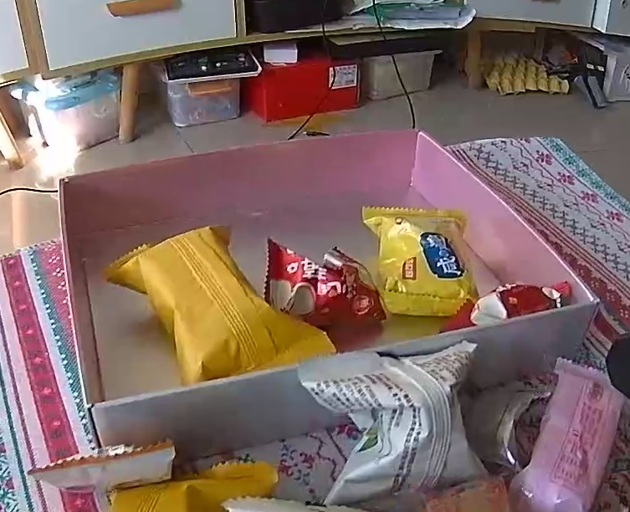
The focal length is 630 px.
Give the depth of pixel (289, 422) relative to the camera.
=> ~263 mm
Tell me: the pink box seen at (240, 184) or the flat orange packet seen at (106, 464), which is nearer the camera?
=> The flat orange packet
What distance separates the pink box seen at (240, 184) from the flat orange packet seen at (106, 464)?
=> ~252 mm
Looking at this photo, what's the depth of pixel (7, 456)?
=> ~253 mm
how far away is pixel (186, 442) from the camera in this shot
=> ~248 mm
